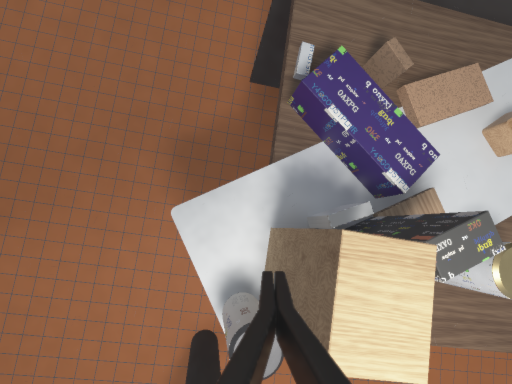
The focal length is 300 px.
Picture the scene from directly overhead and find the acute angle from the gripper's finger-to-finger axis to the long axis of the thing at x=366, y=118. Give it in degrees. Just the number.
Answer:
45
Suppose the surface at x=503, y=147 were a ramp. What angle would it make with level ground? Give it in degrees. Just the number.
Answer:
90
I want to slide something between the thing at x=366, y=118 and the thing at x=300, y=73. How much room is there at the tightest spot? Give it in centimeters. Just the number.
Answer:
0.6
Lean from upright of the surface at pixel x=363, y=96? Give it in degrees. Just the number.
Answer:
90
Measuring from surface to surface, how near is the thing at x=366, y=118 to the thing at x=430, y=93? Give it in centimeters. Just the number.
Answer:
4.8
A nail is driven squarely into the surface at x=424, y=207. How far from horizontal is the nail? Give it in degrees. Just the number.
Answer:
90
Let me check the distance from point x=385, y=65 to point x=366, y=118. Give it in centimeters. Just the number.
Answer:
11.3
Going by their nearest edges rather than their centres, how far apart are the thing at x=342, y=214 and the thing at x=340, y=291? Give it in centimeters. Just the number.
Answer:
0.8
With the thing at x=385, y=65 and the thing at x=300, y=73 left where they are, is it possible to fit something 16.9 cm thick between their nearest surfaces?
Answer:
No.
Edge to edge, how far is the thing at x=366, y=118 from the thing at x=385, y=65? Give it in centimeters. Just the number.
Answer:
5.3
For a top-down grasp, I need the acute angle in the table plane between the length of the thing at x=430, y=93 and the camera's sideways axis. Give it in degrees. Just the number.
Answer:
20
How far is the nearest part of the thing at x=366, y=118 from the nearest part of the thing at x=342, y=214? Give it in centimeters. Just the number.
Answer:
4.7
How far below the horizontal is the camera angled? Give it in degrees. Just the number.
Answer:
79
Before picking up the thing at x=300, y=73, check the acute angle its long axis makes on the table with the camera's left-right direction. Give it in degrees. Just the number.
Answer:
78
